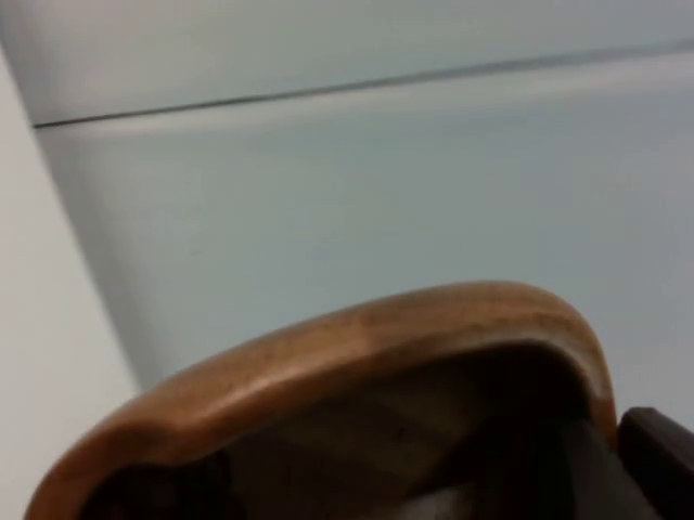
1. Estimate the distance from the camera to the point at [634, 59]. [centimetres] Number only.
42.9
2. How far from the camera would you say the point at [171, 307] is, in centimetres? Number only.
55.0
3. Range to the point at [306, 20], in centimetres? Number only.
42.1
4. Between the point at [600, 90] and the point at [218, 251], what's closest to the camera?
point at [600, 90]
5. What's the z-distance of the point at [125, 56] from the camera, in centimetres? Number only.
45.1
